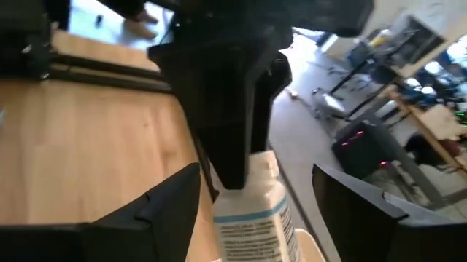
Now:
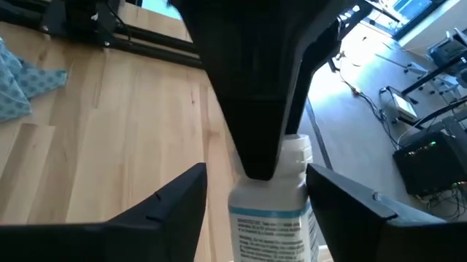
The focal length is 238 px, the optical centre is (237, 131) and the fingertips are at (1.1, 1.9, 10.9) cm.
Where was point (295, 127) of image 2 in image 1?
[262, 145]
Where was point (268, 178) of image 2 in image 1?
[242, 187]
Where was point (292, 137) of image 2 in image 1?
[258, 152]
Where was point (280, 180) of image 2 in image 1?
[252, 188]
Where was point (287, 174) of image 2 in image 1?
[257, 182]
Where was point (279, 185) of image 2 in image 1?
[252, 192]
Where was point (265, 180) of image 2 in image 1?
[239, 189]
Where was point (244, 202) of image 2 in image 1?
[225, 211]
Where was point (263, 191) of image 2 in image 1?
[240, 198]
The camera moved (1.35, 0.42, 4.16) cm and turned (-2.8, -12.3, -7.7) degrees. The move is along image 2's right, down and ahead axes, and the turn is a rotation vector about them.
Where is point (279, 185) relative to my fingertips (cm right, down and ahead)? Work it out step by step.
Same point in image 1: (252, 192)
Lens distortion: too large to triangulate
Depth ≈ 10.2 cm
Right of the camera = (x − centre x) × depth ÷ focal length = (279 − 237) × 10.2 ÷ 238 = 1.8 cm
Down from the camera = (y − centre y) × depth ÷ focal length = (185 − 131) × 10.2 ÷ 238 = 2.3 cm
Offset = (right, down, depth) − fingertips = (1.8, 2.3, 10.2) − (1.1, 1.9, 10.9) = (0.7, 0.4, -0.7) cm
Between the fingers? yes
